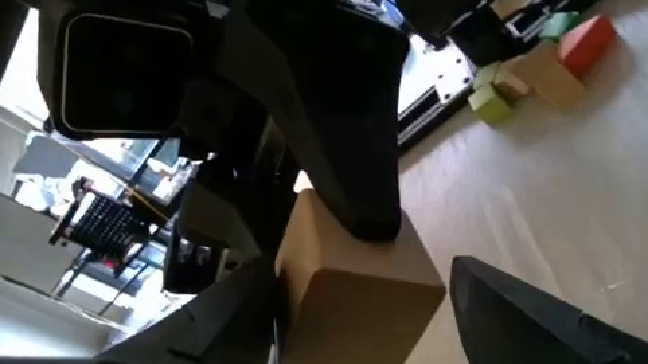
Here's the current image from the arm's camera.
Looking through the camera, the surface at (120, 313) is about 4421 mm away.
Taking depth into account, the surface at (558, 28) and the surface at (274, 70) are 447 mm apart.
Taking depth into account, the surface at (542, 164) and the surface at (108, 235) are 2330 mm apart.
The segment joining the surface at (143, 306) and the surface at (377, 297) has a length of 4697 mm.
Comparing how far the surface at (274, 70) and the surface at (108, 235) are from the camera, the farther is the surface at (108, 235).
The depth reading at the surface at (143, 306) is 4239 mm.
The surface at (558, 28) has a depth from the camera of 465 mm.
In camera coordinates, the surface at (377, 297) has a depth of 88 mm.
